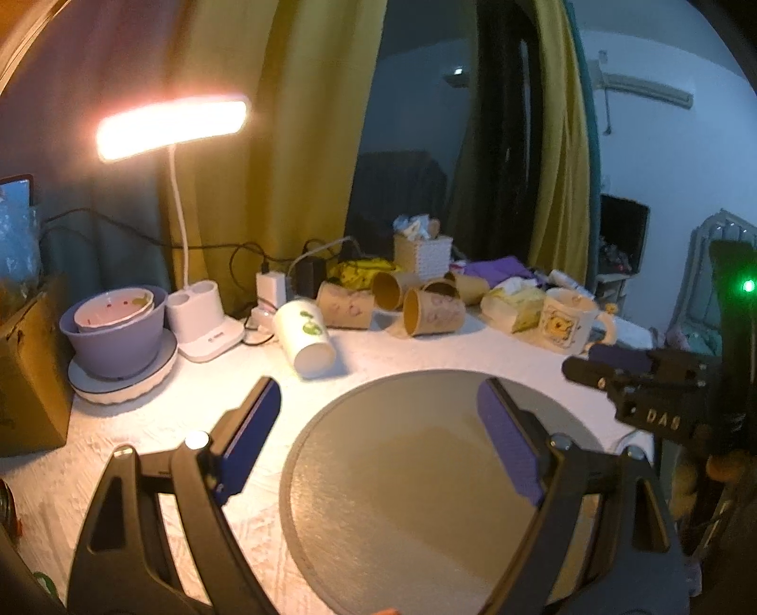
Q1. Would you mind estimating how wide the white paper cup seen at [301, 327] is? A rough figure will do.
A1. 6 cm.

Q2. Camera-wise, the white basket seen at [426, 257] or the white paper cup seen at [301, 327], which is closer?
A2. The white paper cup.

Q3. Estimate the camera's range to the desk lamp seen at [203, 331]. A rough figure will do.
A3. 37 cm.

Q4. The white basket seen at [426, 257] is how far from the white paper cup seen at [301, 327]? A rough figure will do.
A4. 34 cm.

